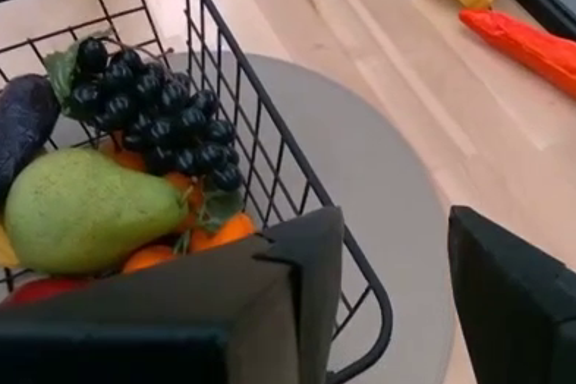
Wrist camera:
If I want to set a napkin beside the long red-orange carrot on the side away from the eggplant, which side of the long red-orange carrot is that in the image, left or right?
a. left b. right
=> b.
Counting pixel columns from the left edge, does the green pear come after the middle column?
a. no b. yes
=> a.
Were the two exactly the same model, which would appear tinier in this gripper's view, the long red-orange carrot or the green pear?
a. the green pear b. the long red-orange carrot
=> b.
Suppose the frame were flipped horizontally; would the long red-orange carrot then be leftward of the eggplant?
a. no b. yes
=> b.
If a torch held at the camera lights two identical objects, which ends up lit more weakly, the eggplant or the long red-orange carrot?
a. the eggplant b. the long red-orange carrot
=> b.
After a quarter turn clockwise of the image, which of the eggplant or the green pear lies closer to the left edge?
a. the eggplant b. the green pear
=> b.
